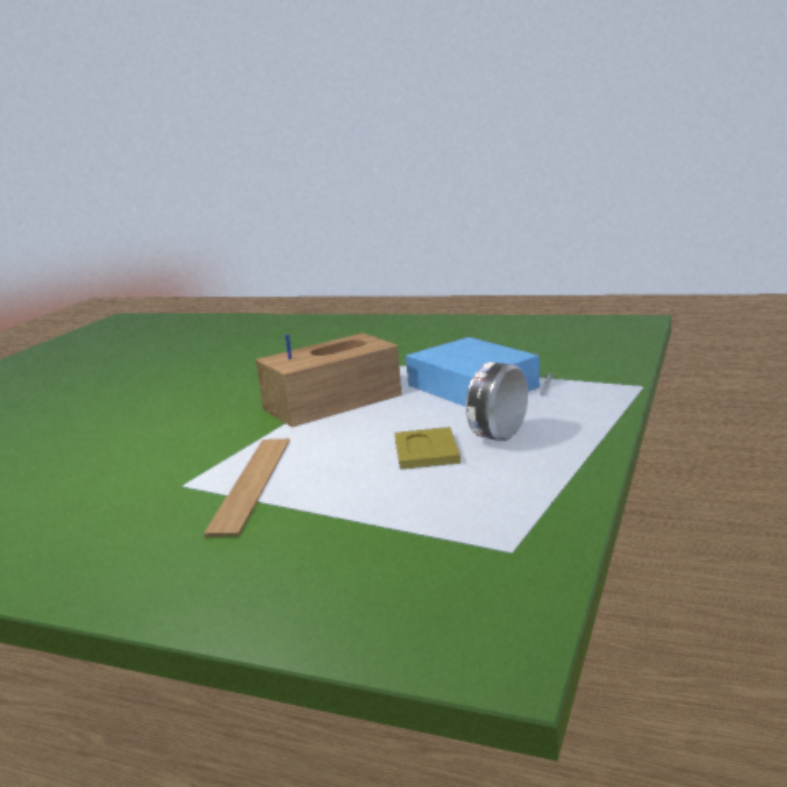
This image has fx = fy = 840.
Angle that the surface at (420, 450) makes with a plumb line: 87°
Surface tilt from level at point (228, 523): 1°
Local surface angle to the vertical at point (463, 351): 90°
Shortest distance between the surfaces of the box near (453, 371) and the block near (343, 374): 2.6 cm
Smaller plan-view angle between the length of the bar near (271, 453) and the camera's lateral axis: 85°
